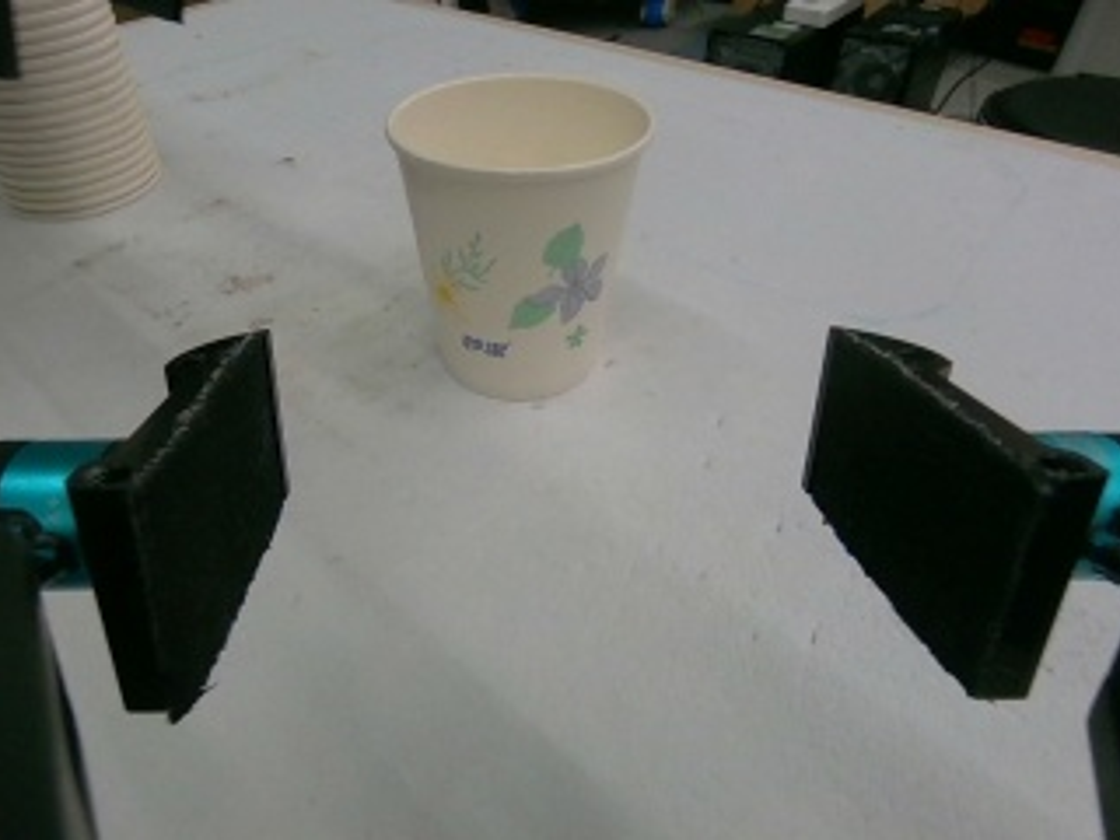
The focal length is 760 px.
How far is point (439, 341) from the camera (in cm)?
25.1
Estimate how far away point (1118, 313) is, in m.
0.270
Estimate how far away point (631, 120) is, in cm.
21.6
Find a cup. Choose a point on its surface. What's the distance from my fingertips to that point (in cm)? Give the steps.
Where the fingertips would meet: pixel (545, 463), depth ≈ 11.2 cm
Cup: pixel (519, 148), depth ≈ 24.1 cm
Ahead = object depth - fingertip depth = 24.1 - 11.2 = 12.9 cm
Right of the fingertips ≈ 0.2 cm
Down from the fingertips ≈ -9.2 cm
Distance = √(ahead² + right² + down²) = √(12.9² + 0.2² + (-9.2)²) = 15.8 cm
